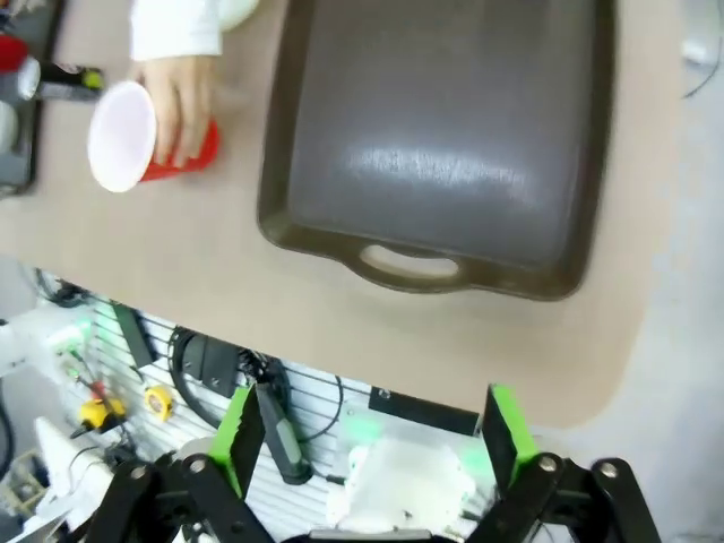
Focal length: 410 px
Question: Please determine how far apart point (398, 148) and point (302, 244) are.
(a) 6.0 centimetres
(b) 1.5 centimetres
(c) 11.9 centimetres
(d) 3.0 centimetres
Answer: c

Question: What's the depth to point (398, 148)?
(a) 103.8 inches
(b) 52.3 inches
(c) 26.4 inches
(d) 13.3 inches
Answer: d

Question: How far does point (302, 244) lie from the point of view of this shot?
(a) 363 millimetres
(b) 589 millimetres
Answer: a

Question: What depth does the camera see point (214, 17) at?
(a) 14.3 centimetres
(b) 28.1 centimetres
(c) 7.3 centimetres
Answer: b

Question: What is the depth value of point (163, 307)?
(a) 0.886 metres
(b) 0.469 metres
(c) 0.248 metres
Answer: b

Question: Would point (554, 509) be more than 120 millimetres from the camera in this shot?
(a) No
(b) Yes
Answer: a

